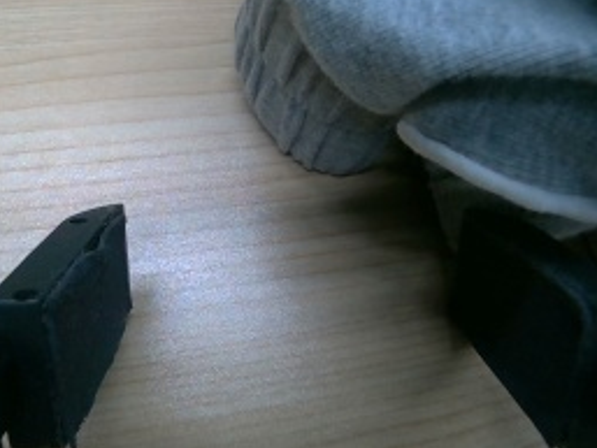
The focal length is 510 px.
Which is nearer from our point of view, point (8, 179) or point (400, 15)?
point (400, 15)

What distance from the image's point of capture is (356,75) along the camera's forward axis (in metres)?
0.075

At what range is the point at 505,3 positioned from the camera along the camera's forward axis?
6.6cm

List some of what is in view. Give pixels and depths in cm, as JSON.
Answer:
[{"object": "ribbed cuff", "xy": [298, 107], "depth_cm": 10.8}, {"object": "sweater", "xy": [498, 61], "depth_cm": 6.2}]

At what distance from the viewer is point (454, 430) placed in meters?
0.098

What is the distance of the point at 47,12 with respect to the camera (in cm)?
14.1

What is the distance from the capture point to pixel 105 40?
0.137 m

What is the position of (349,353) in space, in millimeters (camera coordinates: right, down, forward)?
(10, 26, 103)

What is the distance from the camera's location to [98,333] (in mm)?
75

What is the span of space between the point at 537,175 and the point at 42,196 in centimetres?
10.0

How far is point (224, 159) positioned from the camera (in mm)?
122

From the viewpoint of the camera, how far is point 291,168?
12.3cm

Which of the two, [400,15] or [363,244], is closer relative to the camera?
[400,15]

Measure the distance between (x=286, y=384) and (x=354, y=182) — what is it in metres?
0.050

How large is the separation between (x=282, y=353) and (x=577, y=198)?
0.059 metres

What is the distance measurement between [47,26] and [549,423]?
15.1 centimetres

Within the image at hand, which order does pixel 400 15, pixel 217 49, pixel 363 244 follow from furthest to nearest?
pixel 217 49, pixel 363 244, pixel 400 15

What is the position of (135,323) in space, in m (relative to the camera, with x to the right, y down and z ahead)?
(-0.033, 0.020, 0.101)
